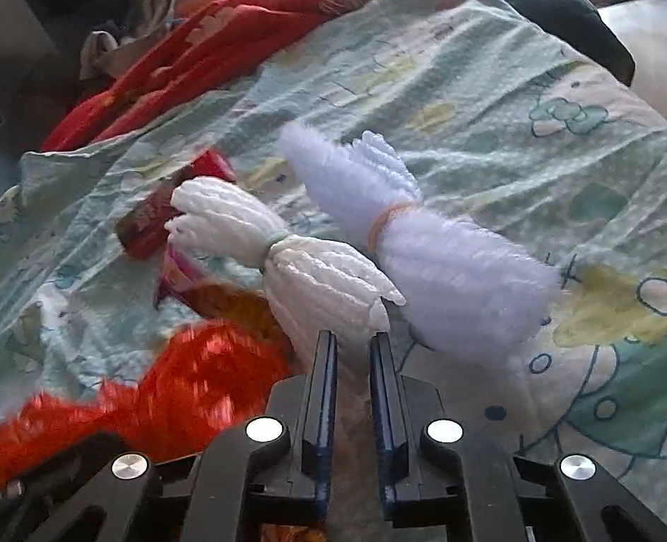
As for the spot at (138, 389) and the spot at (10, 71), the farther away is the spot at (10, 71).
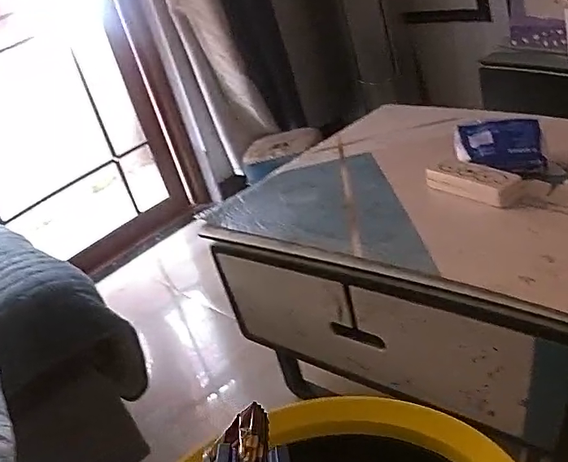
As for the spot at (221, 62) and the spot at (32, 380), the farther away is the spot at (221, 62).
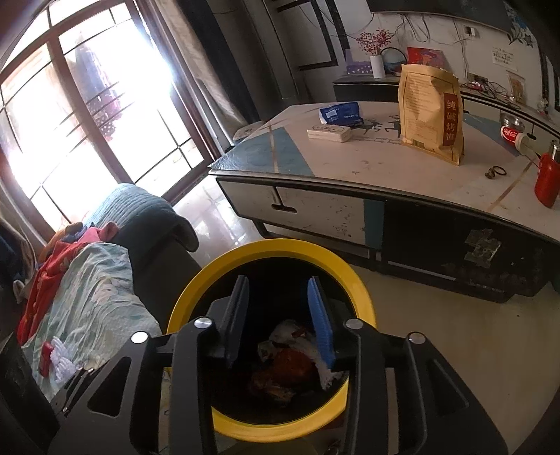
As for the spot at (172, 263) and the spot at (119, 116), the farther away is the spot at (119, 116).
